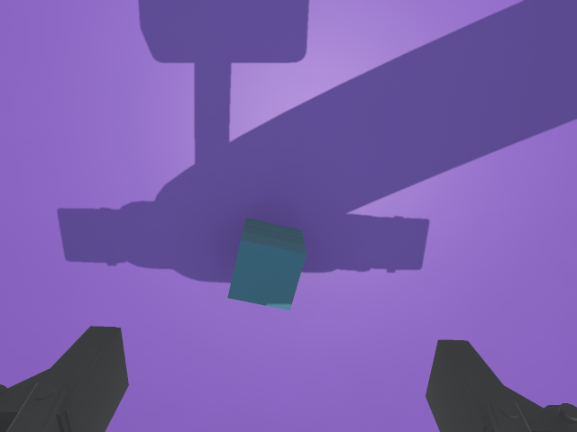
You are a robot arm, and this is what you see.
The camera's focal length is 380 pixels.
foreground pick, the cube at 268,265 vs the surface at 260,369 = the cube at 268,265
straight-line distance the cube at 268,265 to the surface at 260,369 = 8.9 centimeters
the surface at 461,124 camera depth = 18.5 centimeters
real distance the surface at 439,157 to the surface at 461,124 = 1.8 centimeters
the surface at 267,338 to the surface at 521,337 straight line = 15.0 centimeters
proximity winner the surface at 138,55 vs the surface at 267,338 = the surface at 138,55
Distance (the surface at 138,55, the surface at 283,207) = 9.6 centimeters
